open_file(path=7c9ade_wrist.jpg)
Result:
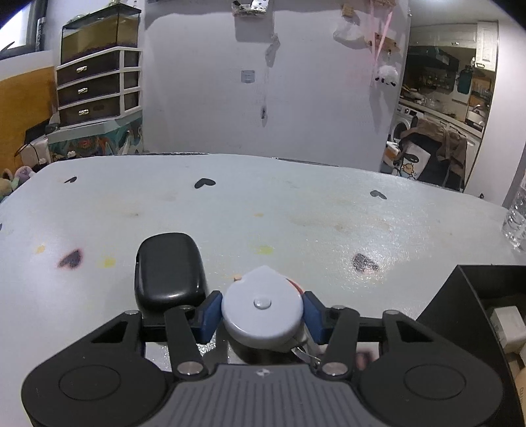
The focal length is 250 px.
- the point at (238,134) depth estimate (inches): 39
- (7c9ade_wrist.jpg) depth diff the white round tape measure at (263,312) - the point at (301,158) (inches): -35
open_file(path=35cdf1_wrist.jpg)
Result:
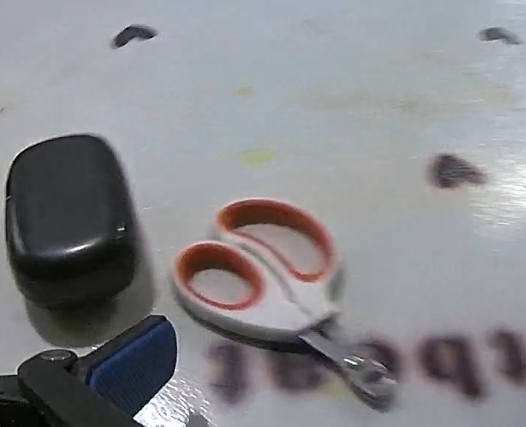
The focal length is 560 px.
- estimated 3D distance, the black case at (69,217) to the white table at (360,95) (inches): 7
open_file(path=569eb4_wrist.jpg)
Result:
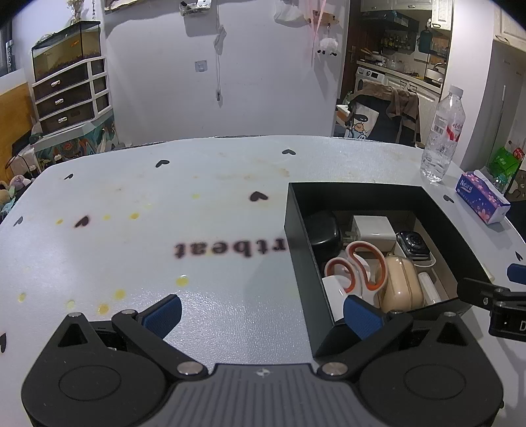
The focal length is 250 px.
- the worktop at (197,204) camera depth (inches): 14
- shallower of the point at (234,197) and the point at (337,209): point at (337,209)
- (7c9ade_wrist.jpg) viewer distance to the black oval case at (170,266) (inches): 6
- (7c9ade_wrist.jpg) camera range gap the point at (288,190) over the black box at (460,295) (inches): 8
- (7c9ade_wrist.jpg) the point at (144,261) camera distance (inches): 6
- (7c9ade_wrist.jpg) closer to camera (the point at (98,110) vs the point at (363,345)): point at (363,345)
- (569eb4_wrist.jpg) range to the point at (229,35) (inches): 31
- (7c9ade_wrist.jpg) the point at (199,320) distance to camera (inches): 4
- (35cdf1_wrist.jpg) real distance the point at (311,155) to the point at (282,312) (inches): 4
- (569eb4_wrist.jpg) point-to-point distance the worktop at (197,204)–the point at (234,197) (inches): 2
